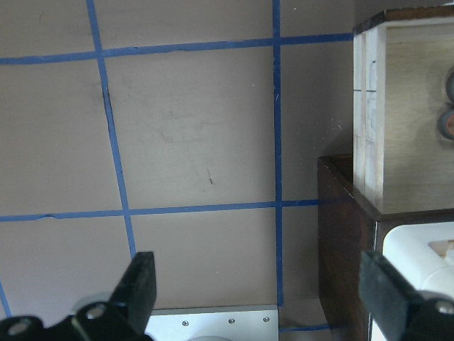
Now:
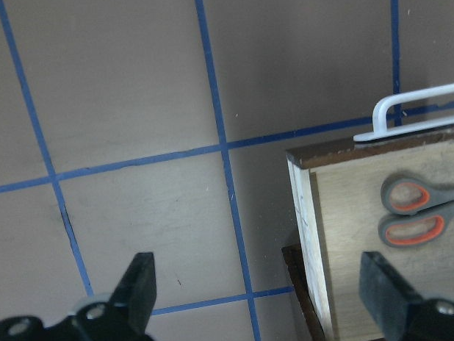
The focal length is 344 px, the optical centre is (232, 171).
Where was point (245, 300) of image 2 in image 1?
[273, 208]
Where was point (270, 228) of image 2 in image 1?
[310, 136]
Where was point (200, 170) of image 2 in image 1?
[249, 64]
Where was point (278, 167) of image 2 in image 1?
[327, 72]
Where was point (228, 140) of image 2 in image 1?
[281, 35]
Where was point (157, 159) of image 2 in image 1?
[208, 47]
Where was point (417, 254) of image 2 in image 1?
out of view
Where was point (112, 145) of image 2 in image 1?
[164, 25]
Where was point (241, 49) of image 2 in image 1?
out of view
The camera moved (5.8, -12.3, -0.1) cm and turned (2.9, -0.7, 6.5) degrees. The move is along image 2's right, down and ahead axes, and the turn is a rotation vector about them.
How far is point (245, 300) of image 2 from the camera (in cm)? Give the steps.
Match in image 1: (273, 208)
Lens distortion: small
With the camera's turn undone = (273, 208) rotated by (-2.9, 0.7, -6.5) degrees = (282, 221)
Shift in y = 221 − 300 = -79 px
Pixels from centre = 221 − 171 = 50 px
Depth = (focal length × move down − pixels from centre × move ahead) / shift = (344 × (-12.3) − 50 × (-0.1)) / (-79) = (-4231.2 − (-5)) / (-79) = -4226.2 / (-79) = 53.5 cm
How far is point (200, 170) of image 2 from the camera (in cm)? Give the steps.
Match in image 1: (249, 64)
Lens distortion: small
With the camera's turn undone = (249, 64) rotated by (-2.9, 0.7, -6.5) degrees = (242, 81)
Shift in y = 81 − 170 = -89 px
Pixels from centre = 81 − 171 = -90 px
Depth = (focal length × move down − pixels from centre × move ahead) / shift = (344 × (-12.3) − (-90) × (-0.1)) / (-89) = (-4231.2 − 9) / (-89) = -4240.2 / (-89) = 47.6 cm
